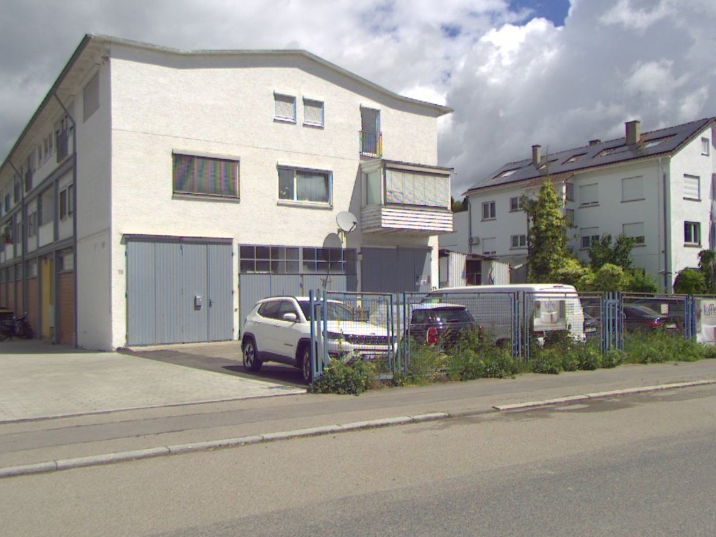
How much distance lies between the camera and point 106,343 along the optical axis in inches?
745

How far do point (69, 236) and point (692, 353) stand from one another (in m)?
20.9

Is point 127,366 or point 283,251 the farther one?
point 283,251

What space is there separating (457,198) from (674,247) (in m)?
17.6

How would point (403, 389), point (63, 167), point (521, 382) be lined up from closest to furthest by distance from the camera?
1. point (403, 389)
2. point (521, 382)
3. point (63, 167)

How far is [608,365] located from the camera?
13.0 m

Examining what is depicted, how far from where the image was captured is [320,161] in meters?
23.7

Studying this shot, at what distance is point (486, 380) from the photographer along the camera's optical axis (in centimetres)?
1059

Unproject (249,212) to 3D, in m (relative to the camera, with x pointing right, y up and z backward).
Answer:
(-3.92, 1.94, -21.88)

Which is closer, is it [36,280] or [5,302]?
[36,280]

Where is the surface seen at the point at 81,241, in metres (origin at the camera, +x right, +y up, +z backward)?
(-10.12, 0.97, -21.73)

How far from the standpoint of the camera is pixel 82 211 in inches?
849

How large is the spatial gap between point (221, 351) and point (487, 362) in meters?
8.15

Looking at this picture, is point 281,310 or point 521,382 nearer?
point 521,382

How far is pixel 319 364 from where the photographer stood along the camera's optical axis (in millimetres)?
9605

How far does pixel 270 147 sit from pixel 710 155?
33.4m

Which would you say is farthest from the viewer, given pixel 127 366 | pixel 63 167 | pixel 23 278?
pixel 23 278

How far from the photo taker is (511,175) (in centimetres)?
4798

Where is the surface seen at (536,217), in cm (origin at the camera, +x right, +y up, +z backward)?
(1110, 303, -4015)

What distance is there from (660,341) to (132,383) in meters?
12.1

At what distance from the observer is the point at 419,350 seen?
11.3 meters

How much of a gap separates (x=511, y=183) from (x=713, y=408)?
41.1 m

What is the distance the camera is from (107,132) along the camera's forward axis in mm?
18904
